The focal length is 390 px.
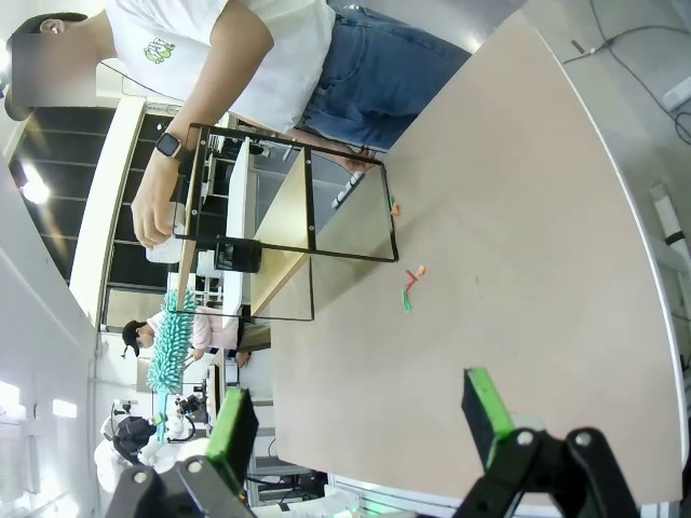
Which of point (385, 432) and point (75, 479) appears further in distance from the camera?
point (75, 479)

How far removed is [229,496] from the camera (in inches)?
3.27

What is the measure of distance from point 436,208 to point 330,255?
17.4cm

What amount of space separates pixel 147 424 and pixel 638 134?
1.685m

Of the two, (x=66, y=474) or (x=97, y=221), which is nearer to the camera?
(x=66, y=474)

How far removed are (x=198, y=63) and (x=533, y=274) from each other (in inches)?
27.27

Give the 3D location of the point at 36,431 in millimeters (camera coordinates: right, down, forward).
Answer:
(-2930, 1555, 2569)

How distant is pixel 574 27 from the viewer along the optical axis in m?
1.109

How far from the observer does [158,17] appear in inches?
21.42

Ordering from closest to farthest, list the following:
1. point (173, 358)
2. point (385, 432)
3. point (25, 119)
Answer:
1. point (385, 432)
2. point (173, 358)
3. point (25, 119)

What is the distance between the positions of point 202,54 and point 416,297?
0.598 metres

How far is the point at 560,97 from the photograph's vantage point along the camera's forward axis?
35.9cm

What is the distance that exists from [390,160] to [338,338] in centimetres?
38.9

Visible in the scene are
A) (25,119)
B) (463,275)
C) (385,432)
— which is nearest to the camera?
(463,275)

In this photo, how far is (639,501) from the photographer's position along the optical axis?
22.8cm

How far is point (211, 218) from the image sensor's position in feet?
20.931

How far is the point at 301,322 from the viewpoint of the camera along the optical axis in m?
1.051

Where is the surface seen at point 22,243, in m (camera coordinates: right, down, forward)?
(-2.933, -0.212, 2.626)

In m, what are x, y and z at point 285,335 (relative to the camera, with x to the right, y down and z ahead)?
(-0.185, 0.210, 1.168)

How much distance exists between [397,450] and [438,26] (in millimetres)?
2063

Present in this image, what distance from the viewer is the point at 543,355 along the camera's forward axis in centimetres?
36.7

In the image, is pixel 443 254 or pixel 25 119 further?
pixel 25 119

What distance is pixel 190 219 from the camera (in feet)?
1.642
